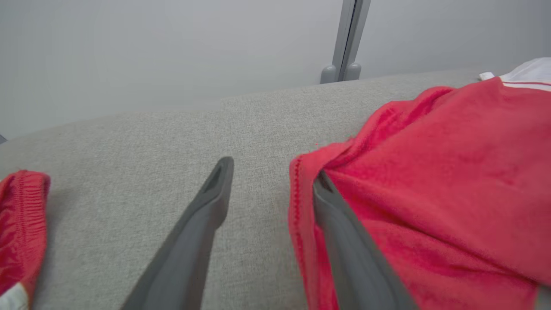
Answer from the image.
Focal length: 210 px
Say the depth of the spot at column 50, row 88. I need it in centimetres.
47.7cm.
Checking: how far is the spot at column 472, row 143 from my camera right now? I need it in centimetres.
15.0cm.
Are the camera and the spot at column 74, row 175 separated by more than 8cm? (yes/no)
Yes.
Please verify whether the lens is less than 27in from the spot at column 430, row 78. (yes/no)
Yes.
